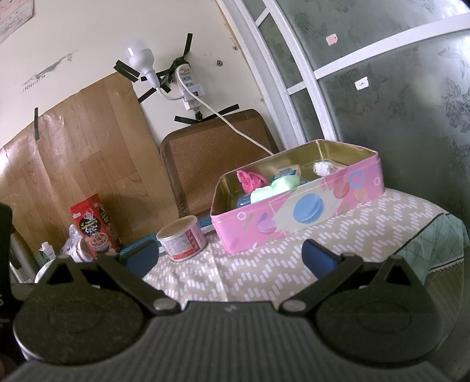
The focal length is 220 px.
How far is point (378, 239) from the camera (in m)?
0.21
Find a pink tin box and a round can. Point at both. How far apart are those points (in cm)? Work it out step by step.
Pink tin box: pixel (294, 217), depth ≈ 29.9 cm
Round can: pixel (182, 241), depth ≈ 34.7 cm
Difference across the image ≈ 17.5 cm
Depth difference = 34.7 - 29.9 = 4.8 cm
Straight-line distance = √(difference across the image² + depth difference²) = √(17.5² + 4.8²) = 18.1 cm
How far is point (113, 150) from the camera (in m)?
0.59
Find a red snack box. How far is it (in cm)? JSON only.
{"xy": [95, 228], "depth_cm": 51.1}
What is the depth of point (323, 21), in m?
0.32
